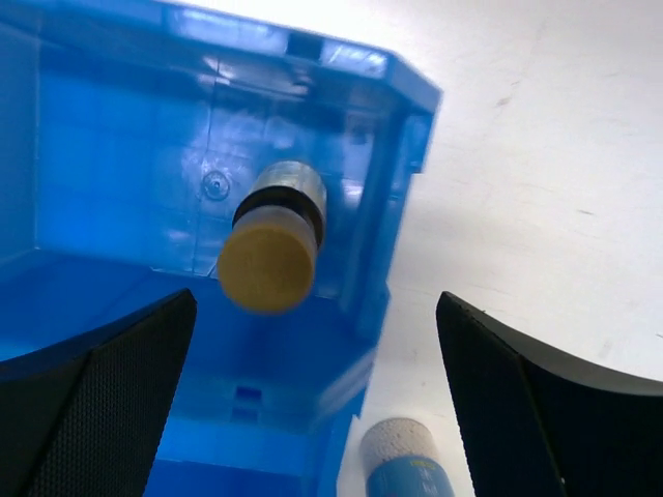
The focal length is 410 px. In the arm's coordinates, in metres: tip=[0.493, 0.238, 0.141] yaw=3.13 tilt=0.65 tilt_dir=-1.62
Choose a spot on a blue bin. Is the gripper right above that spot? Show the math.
Blue bin: pixel (135, 98)
Spot straight below the gripper: (316, 234)
Gap right in the image ≈ -0.109 m
Gap up in the image ≈ 0.084 m
Image right, in the arm's axes = (cos(yaw), sin(yaw)) = (cos(3.13), sin(3.13)) = (-1.000, 0.012)
Image up, in the arm's axes = (-sin(yaw), cos(yaw)) = (-0.012, -1.000)
Move = gap right · image right + gap up · image up = -0.109 · (-1.000, 0.012) + 0.084 · (-0.012, -1.000) = (0.108, -0.085) m
Target = tip + move = (0.493, 0.238) + (0.108, -0.085) = (0.601, 0.153) m
Distance to move = √(0.108² + (-0.085)²) = 0.137 m
Lined up (within 0.02 m)? 0.137 ≥ 0.02, so no
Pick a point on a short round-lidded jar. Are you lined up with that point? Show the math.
Short round-lidded jar: pixel (265, 264)
Spot straight below the gripper: (316, 234)
Gap right in the image ≈ -0.013 m
Gap up in the image ≈ 0.021 m (measured in the arm's xy plane; from this camera angle, the point appears below the landing spot)
Image right, in the arm's axes = (cos(yaw), sin(yaw)) = (cos(3.13), sin(3.13)) = (-1.000, 0.012)
Image up, in the arm's axes = (-sin(yaw), cos(yaw)) = (-0.012, -1.000)
Move = gap right · image right + gap up · image up = -0.013 · (-1.000, 0.012) + 0.021 · (-0.012, -1.000) = (0.013, -0.021) m
Target = tip + move = (0.493, 0.238) + (0.013, -0.021) = (0.506, 0.217) m
Distance to move = √(0.013² + (-0.021)²) = 0.025 m
Lined up (within 0.02 m)? 0.025 ≥ 0.02, so no
